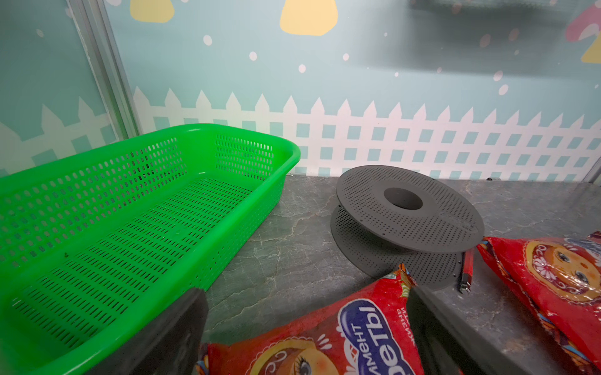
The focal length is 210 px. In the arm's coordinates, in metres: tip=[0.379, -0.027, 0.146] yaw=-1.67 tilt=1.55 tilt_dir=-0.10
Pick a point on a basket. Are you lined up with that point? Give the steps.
Basket: at (293, 152)
Spot straight below the gripper: below the picture
Error right in the picture: about -0.015 m
Error up in the picture: about 0.273 m
Picture right, in the arm's axes = (cos(yaw), sin(yaw)) = (cos(-1.67), sin(-1.67)) = (-0.099, -0.995)
Picture up, in the arm's axes = (-sin(yaw), cos(yaw)) = (0.995, -0.099)
Move = error right * picture right + error up * picture up = -0.015 * (-0.099, -0.995) + 0.273 * (0.995, -0.099) = (0.273, -0.012) m
Goal = tip + move = (0.379, -0.027) + (0.273, -0.012) = (0.652, -0.039) m
Distance to move = sqrt(0.273^2 + (-0.012)^2) = 0.273 m
Lined up (within 0.02 m)? 0.273 >= 0.02, so no
